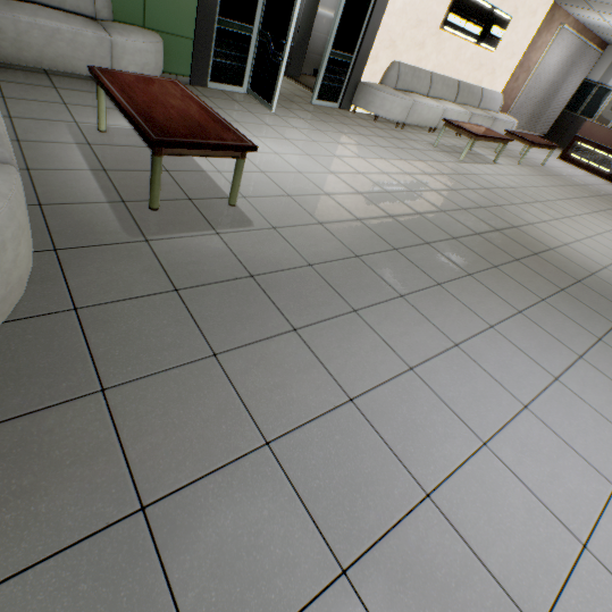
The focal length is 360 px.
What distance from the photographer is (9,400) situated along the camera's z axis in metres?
1.33

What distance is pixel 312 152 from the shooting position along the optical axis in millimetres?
4660

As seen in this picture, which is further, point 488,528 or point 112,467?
point 488,528

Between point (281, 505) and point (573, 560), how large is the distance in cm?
124

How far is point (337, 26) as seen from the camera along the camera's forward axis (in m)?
6.28

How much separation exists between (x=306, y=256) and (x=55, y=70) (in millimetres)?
3683

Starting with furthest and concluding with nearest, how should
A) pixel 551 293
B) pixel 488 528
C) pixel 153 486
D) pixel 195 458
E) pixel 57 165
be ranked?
pixel 551 293
pixel 57 165
pixel 488 528
pixel 195 458
pixel 153 486

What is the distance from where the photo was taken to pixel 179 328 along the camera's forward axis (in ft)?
6.00

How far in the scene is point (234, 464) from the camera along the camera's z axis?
1.43 meters

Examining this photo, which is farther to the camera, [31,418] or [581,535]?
[581,535]

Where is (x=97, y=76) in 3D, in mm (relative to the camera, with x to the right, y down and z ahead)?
(-1698, -1866, 2771)

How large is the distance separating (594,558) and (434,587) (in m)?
0.81

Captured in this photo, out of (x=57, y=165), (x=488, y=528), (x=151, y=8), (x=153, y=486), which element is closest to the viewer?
(x=153, y=486)

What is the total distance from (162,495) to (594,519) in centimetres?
190

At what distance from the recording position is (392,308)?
2543 mm

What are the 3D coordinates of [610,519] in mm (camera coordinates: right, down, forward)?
(1401, 978, 1806)

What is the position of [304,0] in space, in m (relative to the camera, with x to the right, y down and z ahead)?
(-0.03, -6.90, 7.80)

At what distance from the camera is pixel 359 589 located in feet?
4.16

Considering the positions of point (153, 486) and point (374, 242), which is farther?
point (374, 242)

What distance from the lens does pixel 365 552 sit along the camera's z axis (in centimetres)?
136

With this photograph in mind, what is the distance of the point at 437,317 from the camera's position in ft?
8.64

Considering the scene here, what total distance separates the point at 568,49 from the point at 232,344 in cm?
1448

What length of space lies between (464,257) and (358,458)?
8.58ft
